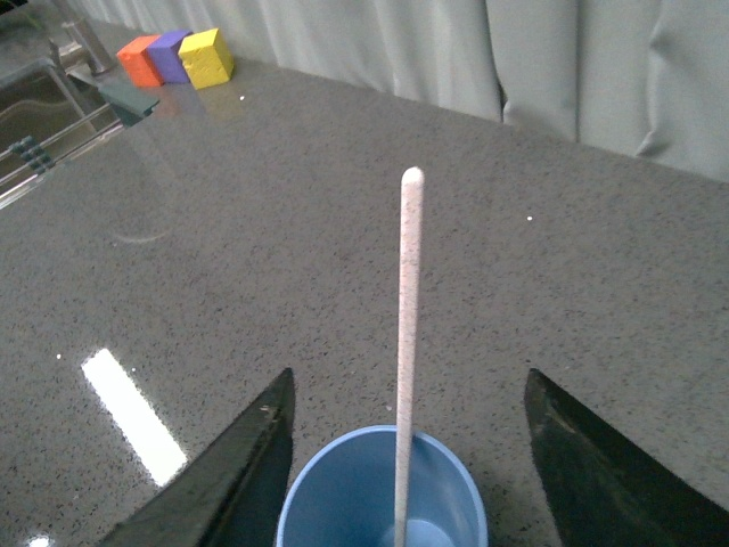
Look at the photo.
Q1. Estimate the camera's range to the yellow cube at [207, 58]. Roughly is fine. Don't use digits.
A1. seventy centimetres

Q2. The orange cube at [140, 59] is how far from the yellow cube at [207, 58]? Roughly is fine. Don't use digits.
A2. fourteen centimetres

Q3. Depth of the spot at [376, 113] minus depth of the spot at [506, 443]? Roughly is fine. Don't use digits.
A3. twenty-eight centimetres

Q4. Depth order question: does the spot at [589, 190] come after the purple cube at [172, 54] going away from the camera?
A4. no

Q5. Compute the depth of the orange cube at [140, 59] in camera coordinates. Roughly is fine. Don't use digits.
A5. seventy-five centimetres

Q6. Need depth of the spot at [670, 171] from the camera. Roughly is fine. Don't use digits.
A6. thirty-nine centimetres

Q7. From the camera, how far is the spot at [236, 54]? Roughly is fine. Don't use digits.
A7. seventy-eight centimetres

